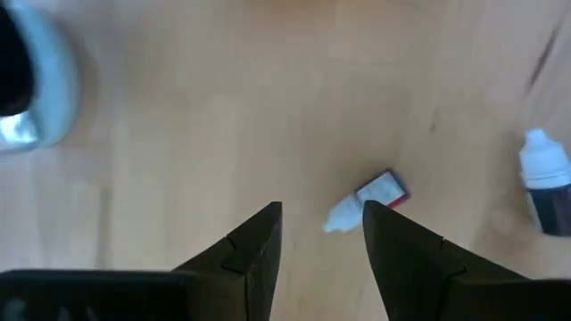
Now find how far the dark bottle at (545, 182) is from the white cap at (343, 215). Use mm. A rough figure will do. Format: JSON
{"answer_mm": 93}
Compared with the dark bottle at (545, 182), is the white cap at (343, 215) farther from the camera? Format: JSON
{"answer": true}
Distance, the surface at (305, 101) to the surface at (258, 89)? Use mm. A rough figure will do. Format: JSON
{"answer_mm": 29}
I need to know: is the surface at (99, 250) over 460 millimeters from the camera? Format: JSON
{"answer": false}
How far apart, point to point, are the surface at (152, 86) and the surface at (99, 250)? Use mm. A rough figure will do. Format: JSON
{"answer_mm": 137}
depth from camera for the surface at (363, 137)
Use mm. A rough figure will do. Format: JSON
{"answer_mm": 159}
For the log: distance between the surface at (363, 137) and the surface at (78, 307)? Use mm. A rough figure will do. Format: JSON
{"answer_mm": 144}
